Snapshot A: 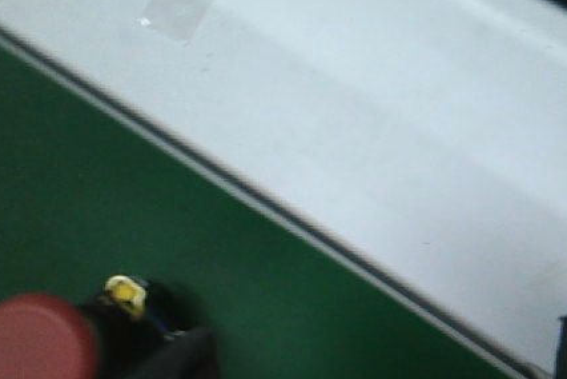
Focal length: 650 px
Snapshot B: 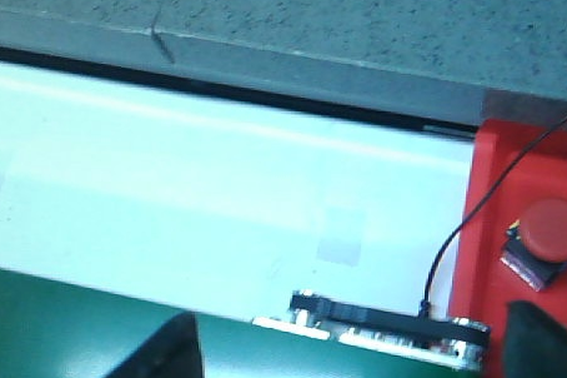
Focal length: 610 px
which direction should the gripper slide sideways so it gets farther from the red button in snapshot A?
Right.
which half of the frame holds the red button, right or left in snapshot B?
Right.
